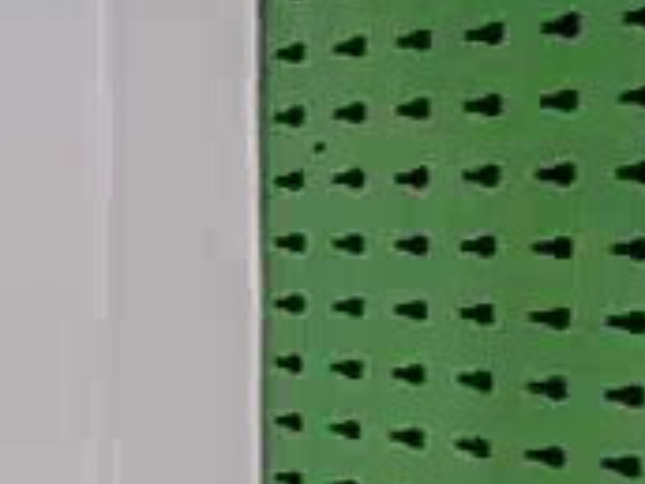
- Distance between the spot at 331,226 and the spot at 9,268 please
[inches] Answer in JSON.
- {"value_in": 11.8}
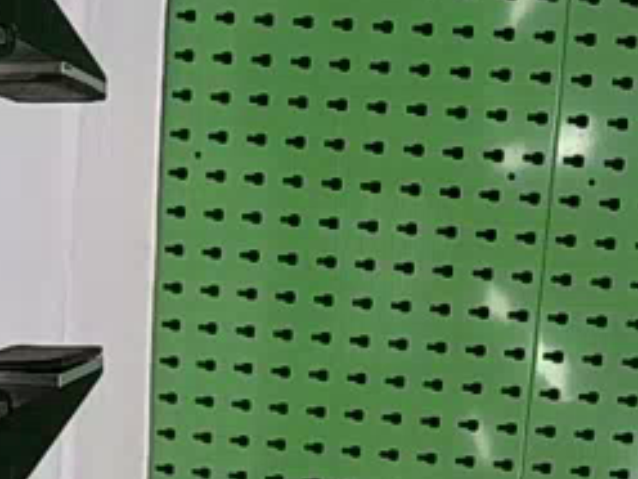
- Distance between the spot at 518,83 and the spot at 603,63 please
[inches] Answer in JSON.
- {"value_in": 4.2}
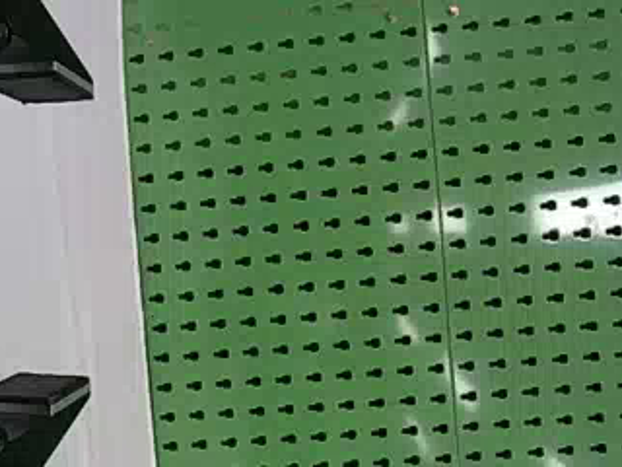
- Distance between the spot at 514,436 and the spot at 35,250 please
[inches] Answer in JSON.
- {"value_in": 31.9}
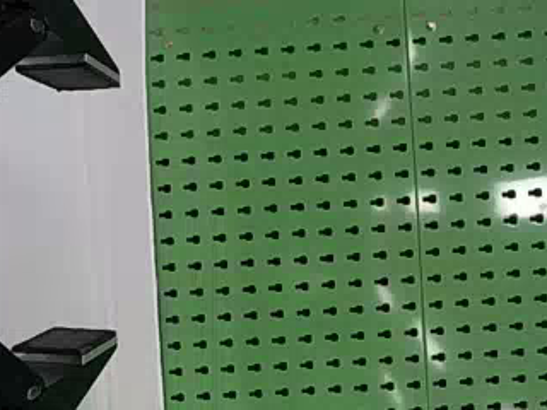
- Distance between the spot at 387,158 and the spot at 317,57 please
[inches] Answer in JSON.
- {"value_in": 9.2}
